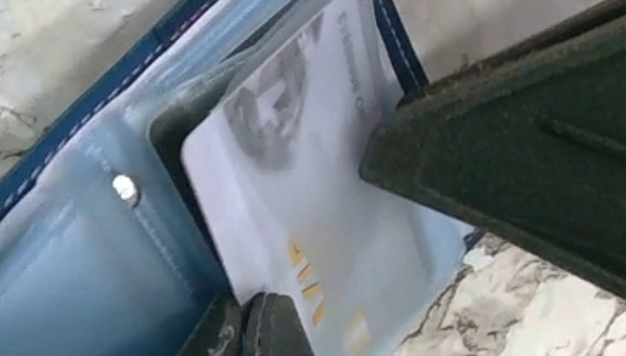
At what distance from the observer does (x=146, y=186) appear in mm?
153

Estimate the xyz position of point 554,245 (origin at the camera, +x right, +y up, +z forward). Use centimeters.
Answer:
(4.5, -1.3, 14.0)

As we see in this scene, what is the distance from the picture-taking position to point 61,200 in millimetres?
144

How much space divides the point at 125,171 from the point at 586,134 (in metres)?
0.088

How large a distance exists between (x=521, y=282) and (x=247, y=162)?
111mm

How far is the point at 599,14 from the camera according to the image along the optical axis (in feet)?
0.511

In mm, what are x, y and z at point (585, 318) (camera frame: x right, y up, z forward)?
(88, -46, 244)

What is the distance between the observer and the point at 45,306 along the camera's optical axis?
146 mm

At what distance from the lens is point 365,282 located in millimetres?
178

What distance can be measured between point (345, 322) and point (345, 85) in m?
0.055

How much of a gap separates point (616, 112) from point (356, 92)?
0.054 m

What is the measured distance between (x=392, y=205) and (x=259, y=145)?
0.043m

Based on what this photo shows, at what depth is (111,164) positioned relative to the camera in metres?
0.148

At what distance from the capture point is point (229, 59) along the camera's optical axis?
15.4 centimetres

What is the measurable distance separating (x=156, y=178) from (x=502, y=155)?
0.069 meters

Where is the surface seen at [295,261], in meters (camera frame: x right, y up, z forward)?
(-0.004, -0.018, 0.160)

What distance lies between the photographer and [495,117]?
0.141m

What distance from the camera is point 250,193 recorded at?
0.148m
